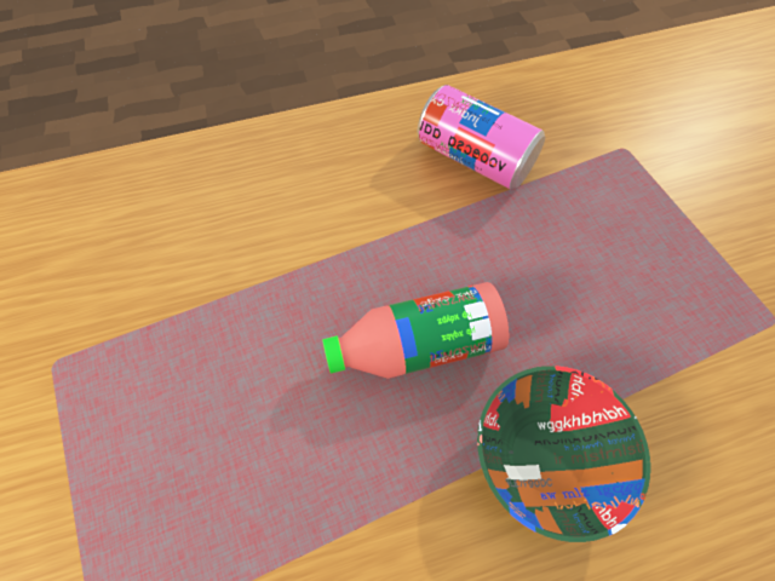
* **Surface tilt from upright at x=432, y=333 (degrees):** 64°
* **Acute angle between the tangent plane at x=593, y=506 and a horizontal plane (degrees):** 48°
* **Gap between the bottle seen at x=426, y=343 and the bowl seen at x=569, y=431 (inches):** 1.1 inches
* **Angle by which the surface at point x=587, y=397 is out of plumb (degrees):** 38°
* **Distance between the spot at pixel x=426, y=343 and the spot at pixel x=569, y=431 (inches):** 5.7 inches
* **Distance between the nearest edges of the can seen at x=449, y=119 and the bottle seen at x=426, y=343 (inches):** 5.0 inches
